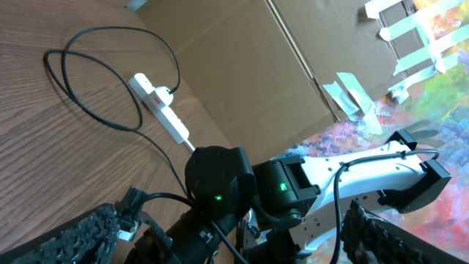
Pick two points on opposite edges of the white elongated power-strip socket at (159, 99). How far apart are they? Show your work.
True size ≈ 20.5 cm
Endpoints: (138, 73), (188, 136)
Size in pixels = √((188 - 138)² + (136 - 73)²) = 80 px
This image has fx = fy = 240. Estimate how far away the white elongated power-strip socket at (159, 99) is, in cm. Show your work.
Distance = focal length · true size / size in pixels = 240 · 20.5 / 80 = 61.5 cm
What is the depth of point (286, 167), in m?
0.31
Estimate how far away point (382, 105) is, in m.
0.98
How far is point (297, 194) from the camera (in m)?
0.28
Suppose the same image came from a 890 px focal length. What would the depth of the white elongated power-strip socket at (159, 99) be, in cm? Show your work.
Distance = focal length · true size / size in pixels = 890 · 20.5 / 80 = 228.1 cm
